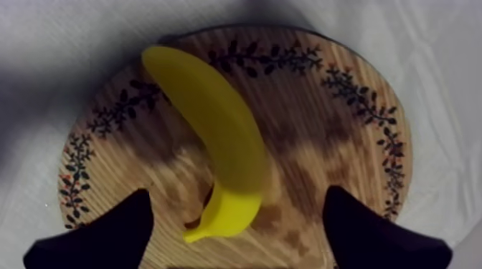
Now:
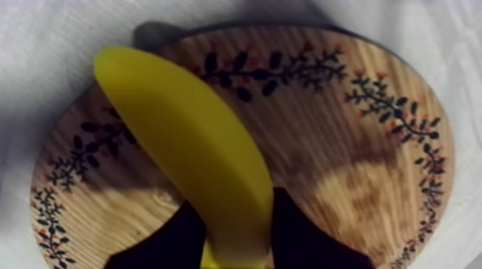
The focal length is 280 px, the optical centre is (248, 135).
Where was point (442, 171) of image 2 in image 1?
[402, 154]
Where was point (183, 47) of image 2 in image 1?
[215, 34]
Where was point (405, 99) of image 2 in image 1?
[367, 89]
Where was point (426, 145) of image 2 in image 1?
[386, 129]
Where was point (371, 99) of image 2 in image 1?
[341, 86]
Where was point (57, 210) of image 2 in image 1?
[87, 156]
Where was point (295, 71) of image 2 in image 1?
[287, 60]
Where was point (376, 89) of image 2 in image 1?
[344, 79]
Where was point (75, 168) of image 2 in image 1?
[115, 118]
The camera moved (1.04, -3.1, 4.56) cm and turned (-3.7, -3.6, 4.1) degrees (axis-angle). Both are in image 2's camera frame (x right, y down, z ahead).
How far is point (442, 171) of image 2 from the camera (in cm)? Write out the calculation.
Same point in image 1: (402, 154)
Lens distortion: too large to triangulate
Estimated depth: about 15.3 cm
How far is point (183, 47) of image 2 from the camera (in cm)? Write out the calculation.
Same point in image 1: (215, 34)
Lens distortion: too large to triangulate
Estimated depth: about 9.5 cm
